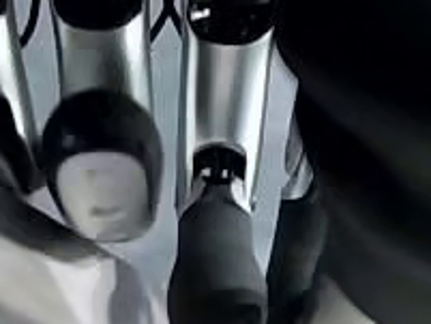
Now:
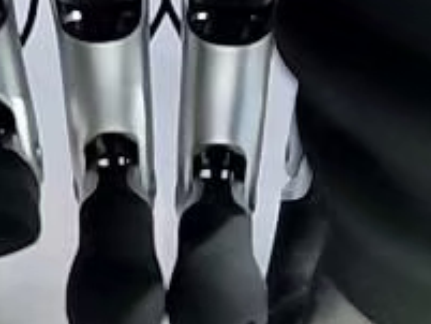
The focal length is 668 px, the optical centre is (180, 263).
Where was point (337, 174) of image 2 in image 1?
on the gripper
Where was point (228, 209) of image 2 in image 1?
on the gripper
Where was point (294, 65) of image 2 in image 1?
on the gripper
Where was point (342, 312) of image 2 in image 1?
on the gripper
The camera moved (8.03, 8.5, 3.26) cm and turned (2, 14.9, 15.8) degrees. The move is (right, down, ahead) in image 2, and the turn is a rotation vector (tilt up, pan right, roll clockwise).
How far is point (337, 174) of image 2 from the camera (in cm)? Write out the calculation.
Same point in image 1: it moves with the camera, so can't triangulate
Depth ≈ 6.9 cm
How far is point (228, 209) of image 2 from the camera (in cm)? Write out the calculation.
Same point in image 1: it moves with the camera, so can't triangulate
Depth ≈ 12.6 cm
